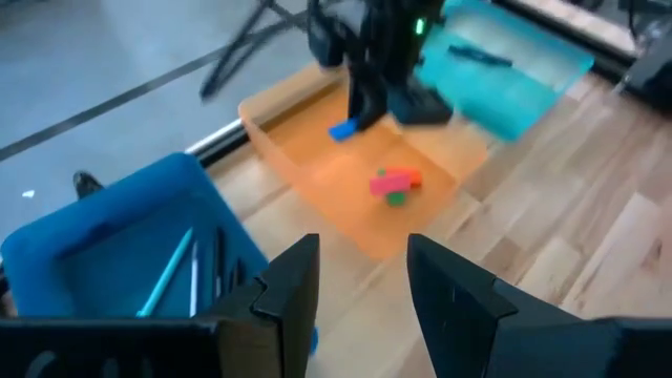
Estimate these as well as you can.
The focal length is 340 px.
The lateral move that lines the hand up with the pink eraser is 2.2 inches to the right.
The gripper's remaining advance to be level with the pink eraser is 11.9 inches.
